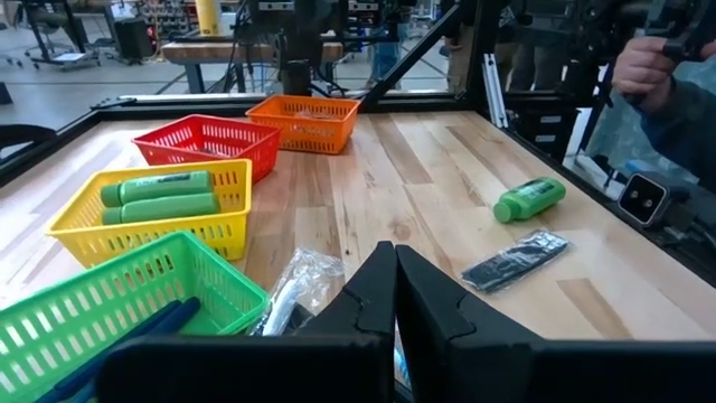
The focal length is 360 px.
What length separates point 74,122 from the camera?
73.4 centimetres

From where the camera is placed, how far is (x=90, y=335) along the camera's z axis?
28.3 cm

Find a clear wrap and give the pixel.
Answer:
(515, 260)

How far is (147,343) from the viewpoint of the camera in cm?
3.4

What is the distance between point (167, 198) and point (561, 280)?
0.421 metres

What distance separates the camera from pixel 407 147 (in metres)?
0.672

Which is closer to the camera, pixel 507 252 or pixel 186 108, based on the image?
pixel 507 252

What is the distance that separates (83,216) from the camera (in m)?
0.381

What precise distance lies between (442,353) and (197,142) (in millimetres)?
655

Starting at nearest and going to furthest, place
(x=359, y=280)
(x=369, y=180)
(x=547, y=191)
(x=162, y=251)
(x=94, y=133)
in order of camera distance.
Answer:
1. (x=359, y=280)
2. (x=162, y=251)
3. (x=547, y=191)
4. (x=369, y=180)
5. (x=94, y=133)

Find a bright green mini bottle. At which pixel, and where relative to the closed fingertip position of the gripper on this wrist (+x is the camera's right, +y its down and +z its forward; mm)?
(529, 198), offset (200, -28, 340)

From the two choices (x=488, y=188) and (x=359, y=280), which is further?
(x=488, y=188)

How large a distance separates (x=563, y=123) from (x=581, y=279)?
0.695 metres

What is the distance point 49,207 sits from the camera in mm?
487

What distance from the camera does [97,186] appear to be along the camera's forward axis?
1.371 ft

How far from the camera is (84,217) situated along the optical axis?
0.382 m

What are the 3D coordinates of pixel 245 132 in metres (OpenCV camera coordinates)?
(-0.191, -0.121, 0.599)

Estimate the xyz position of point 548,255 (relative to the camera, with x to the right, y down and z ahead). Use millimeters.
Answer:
(203, 54, 390)

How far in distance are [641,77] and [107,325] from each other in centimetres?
65.8
